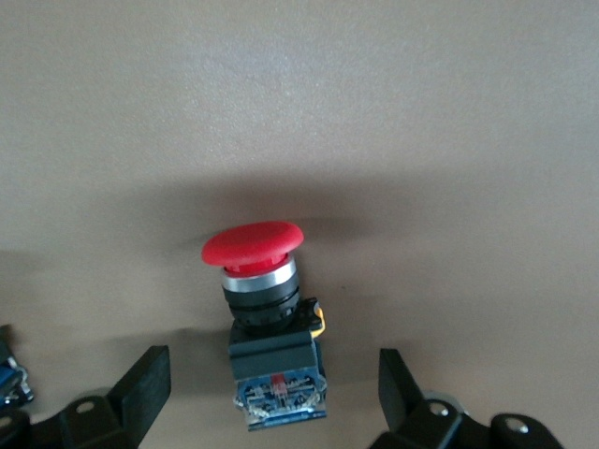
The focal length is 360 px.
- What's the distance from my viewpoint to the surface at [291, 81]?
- 14.4cm
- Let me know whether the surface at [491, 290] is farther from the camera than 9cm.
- Yes
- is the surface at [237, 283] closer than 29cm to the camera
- Yes
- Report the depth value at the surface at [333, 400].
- 17.5cm
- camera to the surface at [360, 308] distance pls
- 16.5cm
